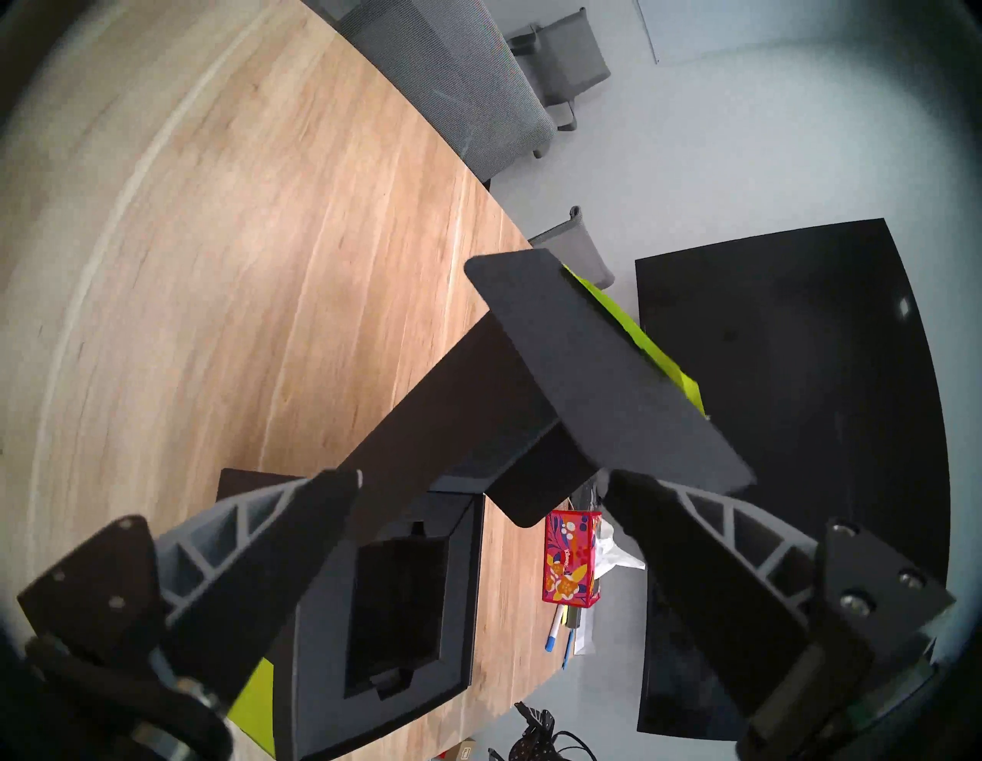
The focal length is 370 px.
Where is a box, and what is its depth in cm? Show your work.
Location: (570, 529)
Endpoints: (570, 605), (574, 511)
Size in the image = √((574 − 570)² + (605 − 511)²) = 94 px
Actual size ≈ 23.1 cm
Depth = focal length × actual size / size in the image = 370 × 23.1 / 94 = 90.9 cm
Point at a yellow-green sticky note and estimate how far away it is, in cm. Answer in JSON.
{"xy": [250, 714], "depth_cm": 21.1}
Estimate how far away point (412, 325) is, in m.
0.575
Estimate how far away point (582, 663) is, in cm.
120.0
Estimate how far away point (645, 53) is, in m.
1.902
